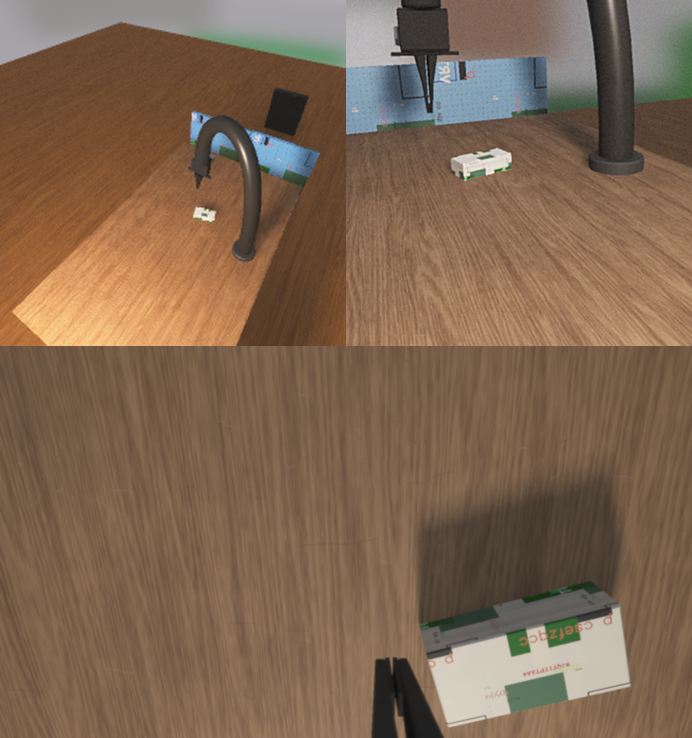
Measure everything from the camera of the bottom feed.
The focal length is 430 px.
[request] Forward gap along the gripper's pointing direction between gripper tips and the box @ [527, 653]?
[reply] 67 mm
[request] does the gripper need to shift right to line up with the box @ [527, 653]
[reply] yes
